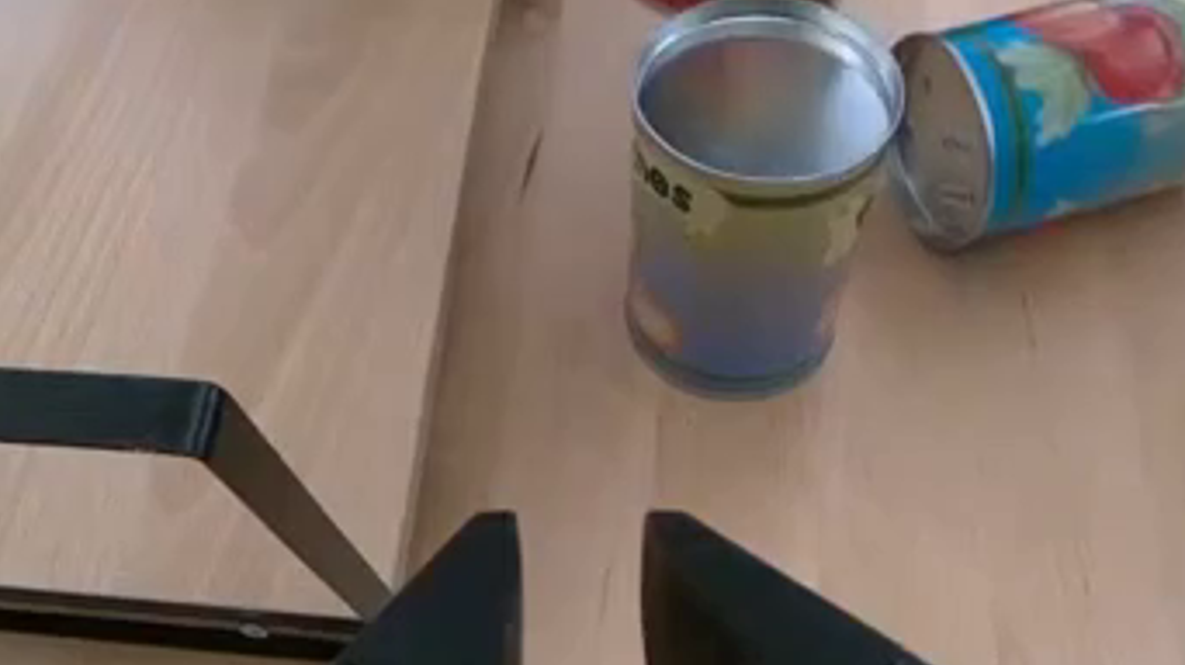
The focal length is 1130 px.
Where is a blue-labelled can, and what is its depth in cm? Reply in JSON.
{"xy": [770, 88], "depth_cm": 28.6}
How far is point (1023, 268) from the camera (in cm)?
36.5
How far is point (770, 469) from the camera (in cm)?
33.4
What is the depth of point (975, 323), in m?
0.356
